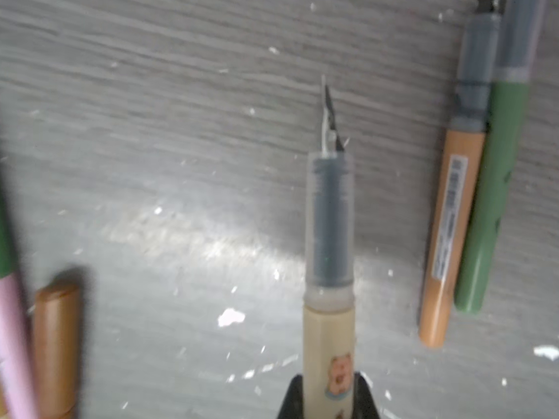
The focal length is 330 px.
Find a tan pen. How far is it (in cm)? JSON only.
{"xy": [481, 34], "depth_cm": 9.6}
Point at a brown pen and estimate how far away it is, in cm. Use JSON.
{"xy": [57, 313], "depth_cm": 12.5}
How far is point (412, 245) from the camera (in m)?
0.127
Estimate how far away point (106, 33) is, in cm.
10.5
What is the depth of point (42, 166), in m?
0.118
